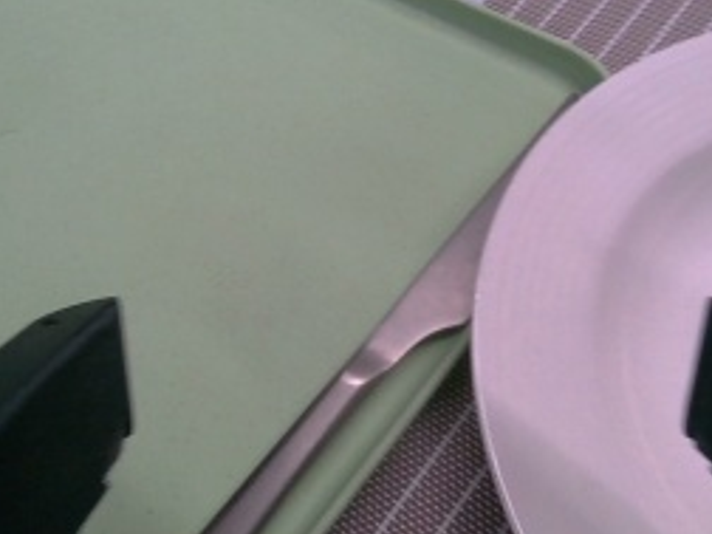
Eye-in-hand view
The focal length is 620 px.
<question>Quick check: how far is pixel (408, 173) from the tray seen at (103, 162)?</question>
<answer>Just about 113 millimeters.</answer>
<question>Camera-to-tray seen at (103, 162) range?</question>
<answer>227 millimeters from the camera.</answer>
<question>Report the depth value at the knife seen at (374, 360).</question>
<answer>I'd say 179 millimeters.</answer>
